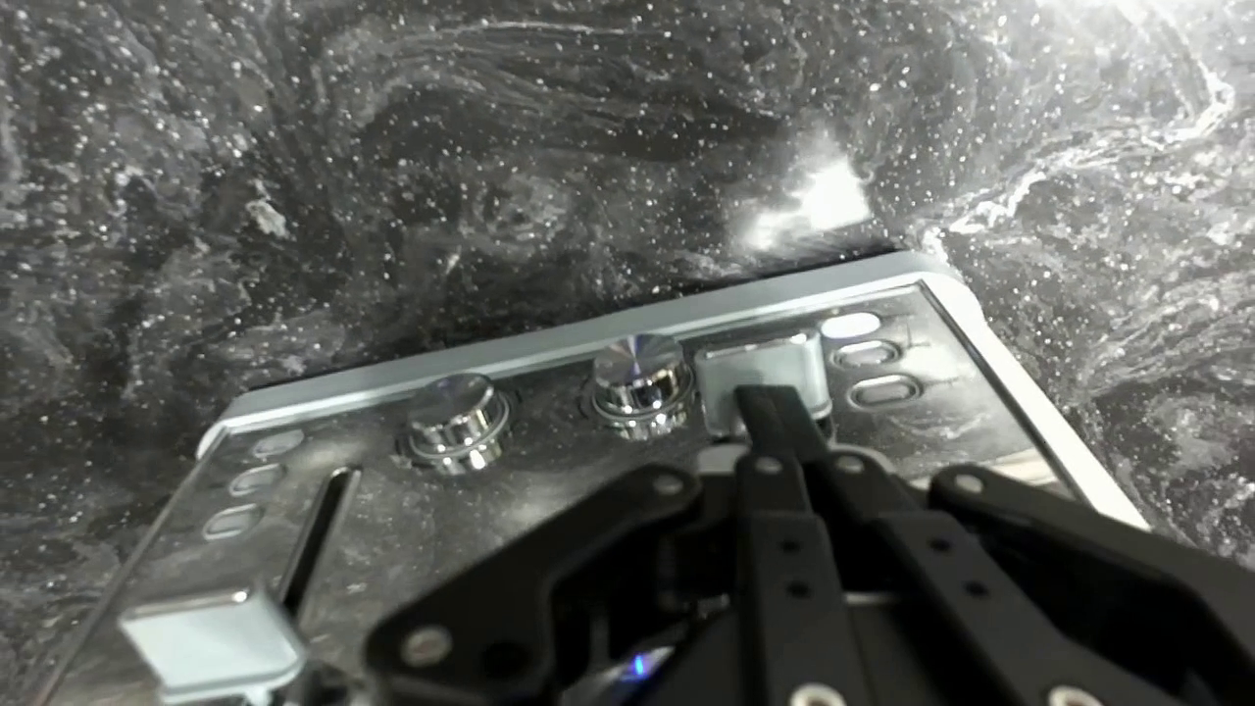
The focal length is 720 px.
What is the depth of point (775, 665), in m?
0.073
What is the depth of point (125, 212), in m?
0.234
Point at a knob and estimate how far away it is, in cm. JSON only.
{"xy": [459, 410], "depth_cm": 20.2}
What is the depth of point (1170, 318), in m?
0.269
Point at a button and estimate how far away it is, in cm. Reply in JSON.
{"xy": [259, 477], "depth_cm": 21.2}
